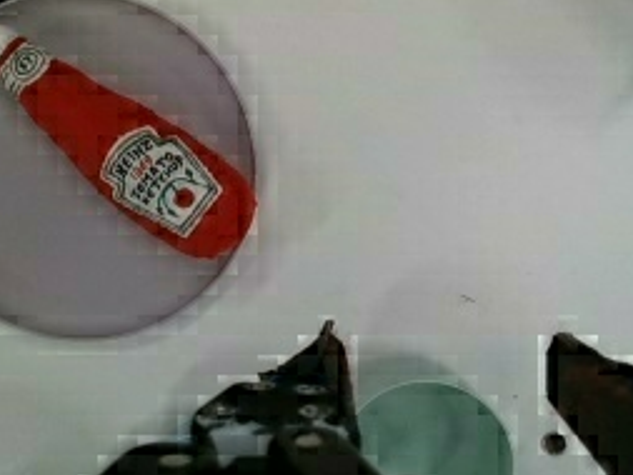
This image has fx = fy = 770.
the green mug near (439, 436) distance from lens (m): 0.573
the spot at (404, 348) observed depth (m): 0.579
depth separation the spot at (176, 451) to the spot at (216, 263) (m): 0.457
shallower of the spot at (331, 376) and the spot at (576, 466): spot at (331, 376)
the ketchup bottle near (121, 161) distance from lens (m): 0.521
